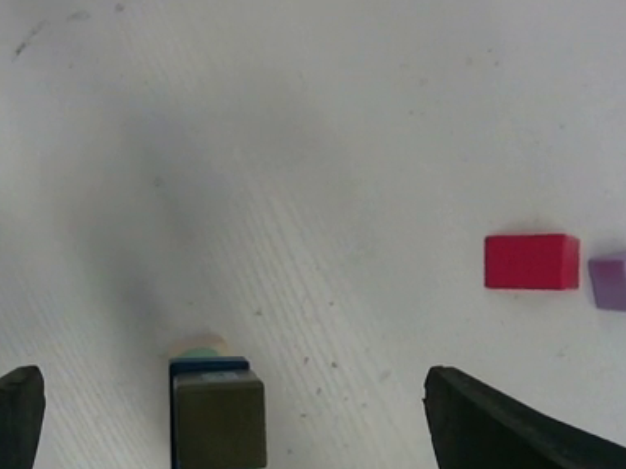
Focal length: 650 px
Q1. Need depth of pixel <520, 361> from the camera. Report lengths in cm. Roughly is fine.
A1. 37 cm.

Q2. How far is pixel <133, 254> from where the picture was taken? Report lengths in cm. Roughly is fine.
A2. 33 cm.

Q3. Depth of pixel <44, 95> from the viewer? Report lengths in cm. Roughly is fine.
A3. 32 cm.

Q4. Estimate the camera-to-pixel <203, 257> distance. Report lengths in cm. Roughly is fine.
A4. 33 cm.

